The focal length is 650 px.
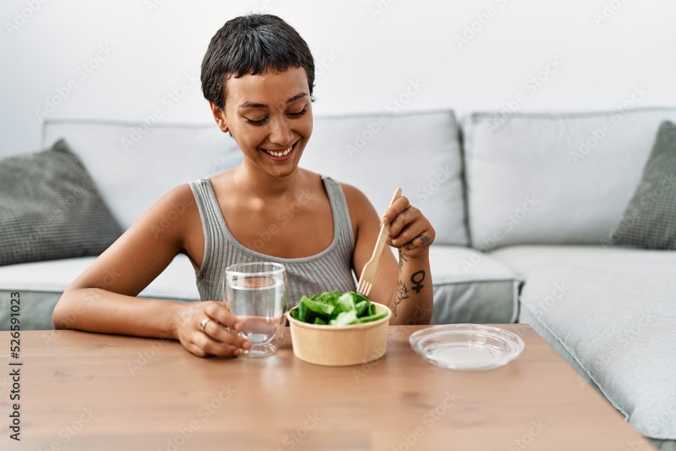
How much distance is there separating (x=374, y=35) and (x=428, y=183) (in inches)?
29.4

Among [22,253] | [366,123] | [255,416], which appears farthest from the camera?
[366,123]

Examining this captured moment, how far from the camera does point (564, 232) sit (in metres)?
2.39

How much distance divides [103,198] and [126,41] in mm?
763

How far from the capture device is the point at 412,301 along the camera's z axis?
116 cm

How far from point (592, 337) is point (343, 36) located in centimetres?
178

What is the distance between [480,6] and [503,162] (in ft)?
2.42

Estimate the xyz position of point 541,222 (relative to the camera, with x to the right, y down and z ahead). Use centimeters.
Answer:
(75, -1, 239)

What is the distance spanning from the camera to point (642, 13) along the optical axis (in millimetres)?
2703

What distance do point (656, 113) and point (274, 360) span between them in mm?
2131

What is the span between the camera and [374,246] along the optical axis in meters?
1.41

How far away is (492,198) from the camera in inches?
96.1

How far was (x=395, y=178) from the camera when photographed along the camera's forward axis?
7.89 feet

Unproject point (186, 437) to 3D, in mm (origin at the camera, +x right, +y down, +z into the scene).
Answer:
(-162, 227, 690)

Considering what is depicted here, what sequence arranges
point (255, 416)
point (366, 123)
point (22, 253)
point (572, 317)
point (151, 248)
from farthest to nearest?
point (366, 123) → point (22, 253) → point (572, 317) → point (151, 248) → point (255, 416)

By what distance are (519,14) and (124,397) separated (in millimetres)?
2453

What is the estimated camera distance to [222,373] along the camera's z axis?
2.80ft

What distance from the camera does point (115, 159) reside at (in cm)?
245

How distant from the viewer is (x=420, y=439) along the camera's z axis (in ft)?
2.23

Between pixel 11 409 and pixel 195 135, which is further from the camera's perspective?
pixel 195 135

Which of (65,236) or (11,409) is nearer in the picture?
(11,409)

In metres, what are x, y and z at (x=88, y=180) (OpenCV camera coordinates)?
(-0.92, -0.16, 2.38)
